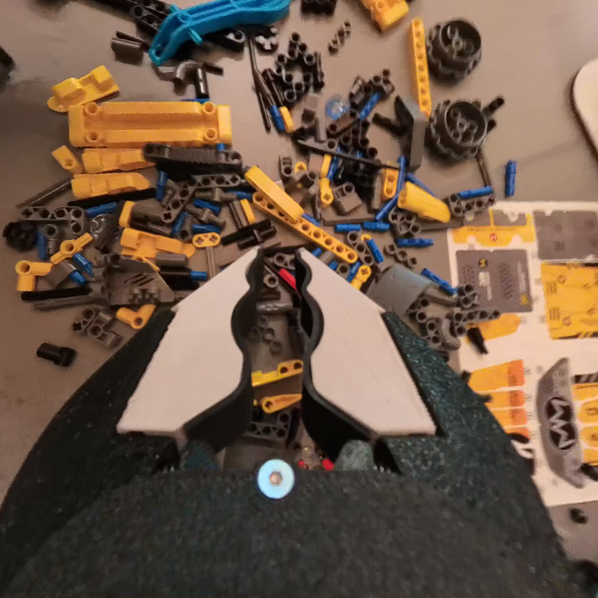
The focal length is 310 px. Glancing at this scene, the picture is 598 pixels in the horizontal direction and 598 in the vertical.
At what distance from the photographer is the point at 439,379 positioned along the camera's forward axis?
77 mm

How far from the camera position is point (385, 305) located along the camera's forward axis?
7.10 inches

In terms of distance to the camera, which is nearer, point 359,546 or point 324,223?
point 359,546

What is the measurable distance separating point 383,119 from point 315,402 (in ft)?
0.631

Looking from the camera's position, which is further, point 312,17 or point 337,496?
point 312,17

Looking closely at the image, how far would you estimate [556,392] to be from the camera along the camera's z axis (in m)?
0.211

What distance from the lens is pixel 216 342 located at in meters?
0.084

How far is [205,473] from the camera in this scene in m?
0.054

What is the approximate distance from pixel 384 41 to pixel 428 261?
153mm

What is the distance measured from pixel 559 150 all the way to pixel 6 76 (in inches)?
14.00

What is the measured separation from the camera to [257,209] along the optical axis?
0.183 m

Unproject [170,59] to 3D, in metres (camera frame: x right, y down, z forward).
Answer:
(-0.079, -0.147, 0.177)

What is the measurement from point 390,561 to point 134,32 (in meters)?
0.262

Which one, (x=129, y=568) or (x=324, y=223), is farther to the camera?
(x=324, y=223)

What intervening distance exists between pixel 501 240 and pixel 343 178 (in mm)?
115

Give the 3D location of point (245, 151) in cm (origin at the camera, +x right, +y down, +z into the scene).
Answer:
(-3.3, -9.1, 18.4)

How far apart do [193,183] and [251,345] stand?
10.0 centimetres

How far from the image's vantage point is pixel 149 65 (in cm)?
17.5

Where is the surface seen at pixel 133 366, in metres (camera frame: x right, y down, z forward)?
(-0.041, 0.017, 0.076)

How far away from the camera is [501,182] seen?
0.702 feet

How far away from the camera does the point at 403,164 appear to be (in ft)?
0.642
